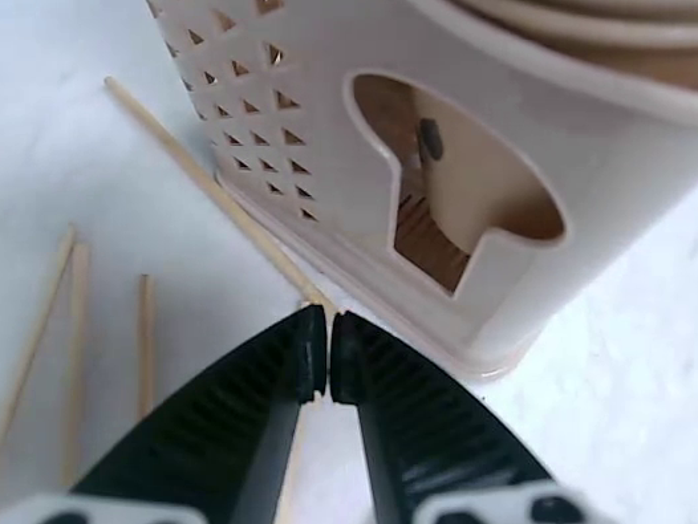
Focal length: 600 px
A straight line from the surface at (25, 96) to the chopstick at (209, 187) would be 3.9 inches long.
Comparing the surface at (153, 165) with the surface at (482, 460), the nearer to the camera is the surface at (482, 460).
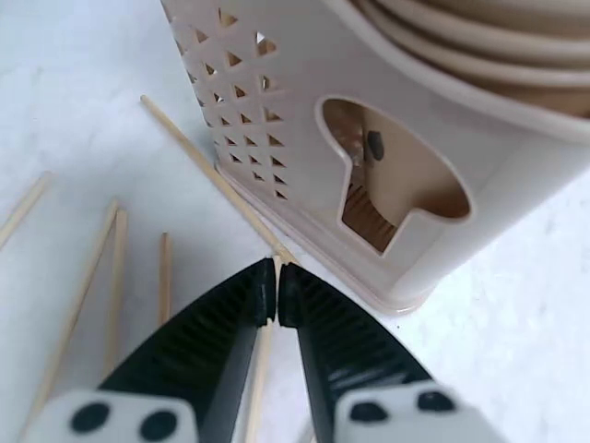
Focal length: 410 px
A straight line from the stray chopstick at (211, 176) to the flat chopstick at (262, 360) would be 4.2 inches long.
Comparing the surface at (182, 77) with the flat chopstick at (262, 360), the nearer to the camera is the flat chopstick at (262, 360).
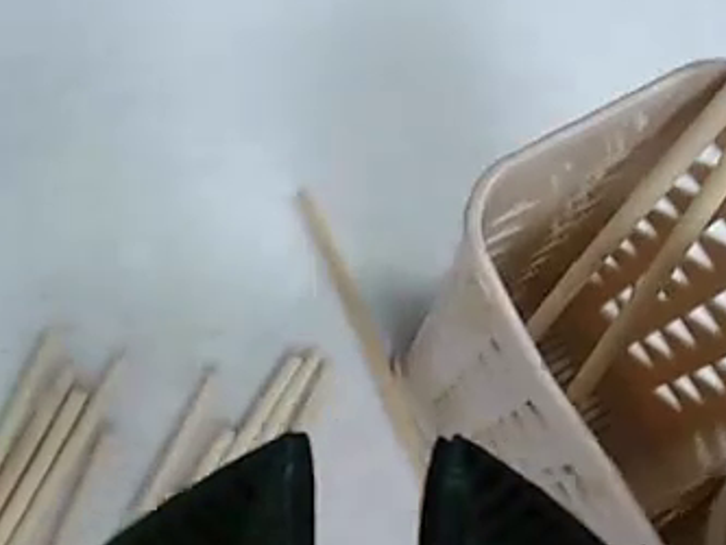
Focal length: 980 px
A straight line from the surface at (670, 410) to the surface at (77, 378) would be 7.5 inches long.
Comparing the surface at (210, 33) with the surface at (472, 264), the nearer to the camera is the surface at (472, 264).
